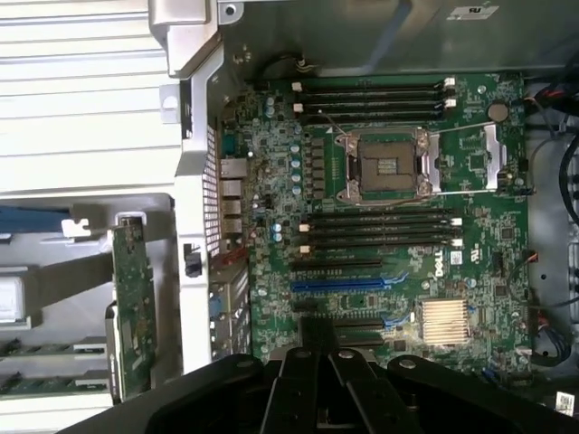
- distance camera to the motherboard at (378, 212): 35.4cm.
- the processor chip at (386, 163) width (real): 5.7cm.
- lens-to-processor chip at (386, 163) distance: 35.4cm.
